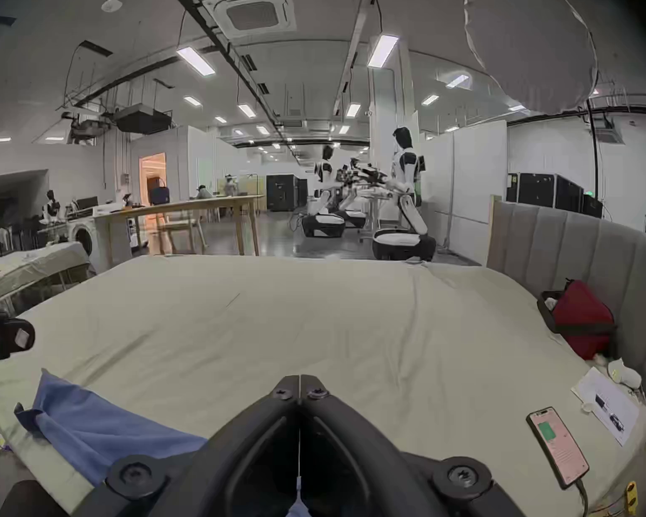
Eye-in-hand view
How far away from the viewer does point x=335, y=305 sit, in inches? 25.8 inches
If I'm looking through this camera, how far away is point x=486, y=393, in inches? 12.5 inches
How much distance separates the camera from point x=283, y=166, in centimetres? 780.0 centimetres
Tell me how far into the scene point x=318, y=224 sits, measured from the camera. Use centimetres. 381.1 centimetres
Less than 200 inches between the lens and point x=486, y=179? Yes
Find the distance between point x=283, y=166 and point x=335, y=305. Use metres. 8.000 metres
